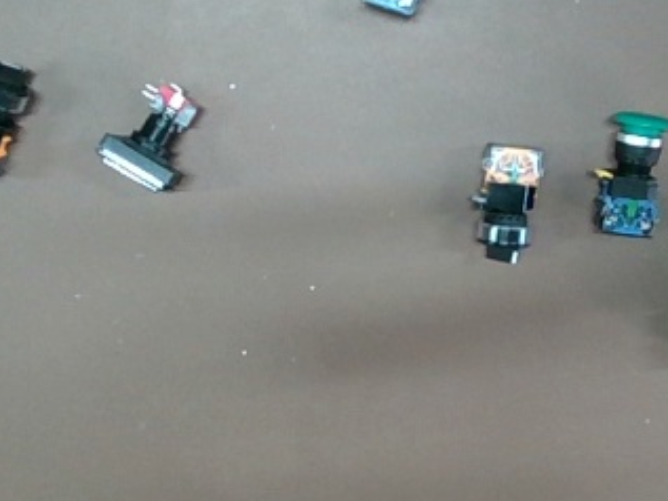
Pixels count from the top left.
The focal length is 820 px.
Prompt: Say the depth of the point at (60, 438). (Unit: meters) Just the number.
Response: 0.602

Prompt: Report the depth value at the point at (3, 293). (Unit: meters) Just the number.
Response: 0.581

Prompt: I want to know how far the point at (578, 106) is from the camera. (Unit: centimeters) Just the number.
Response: 52.6

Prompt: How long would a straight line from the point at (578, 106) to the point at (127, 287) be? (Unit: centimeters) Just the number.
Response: 32.9

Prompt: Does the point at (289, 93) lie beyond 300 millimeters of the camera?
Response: yes

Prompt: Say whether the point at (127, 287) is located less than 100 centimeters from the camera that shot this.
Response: yes

